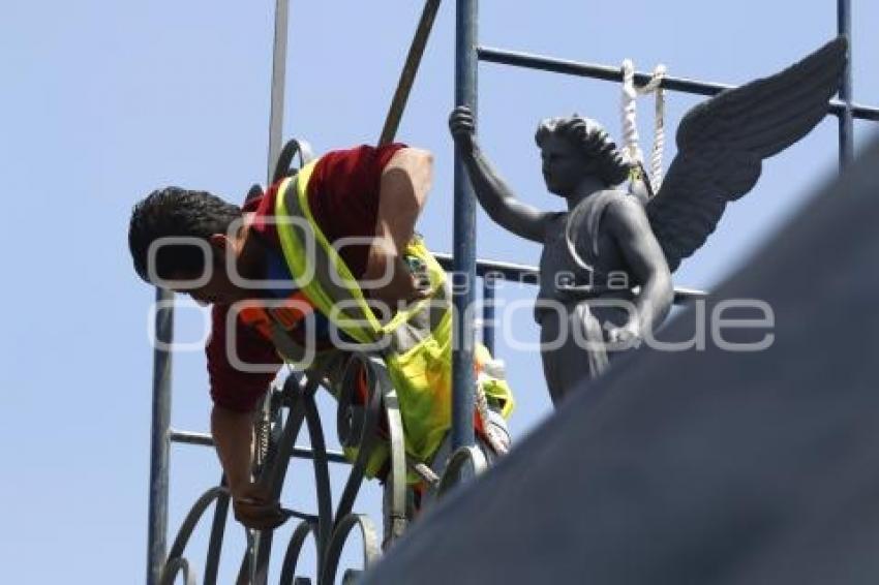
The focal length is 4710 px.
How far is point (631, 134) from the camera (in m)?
10.547
